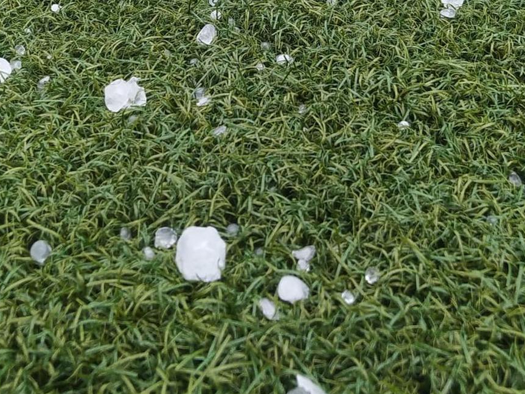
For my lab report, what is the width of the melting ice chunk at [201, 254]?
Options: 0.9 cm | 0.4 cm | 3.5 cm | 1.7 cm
3.5 cm
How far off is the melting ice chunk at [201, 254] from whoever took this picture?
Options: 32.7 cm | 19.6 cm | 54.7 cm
54.7 cm
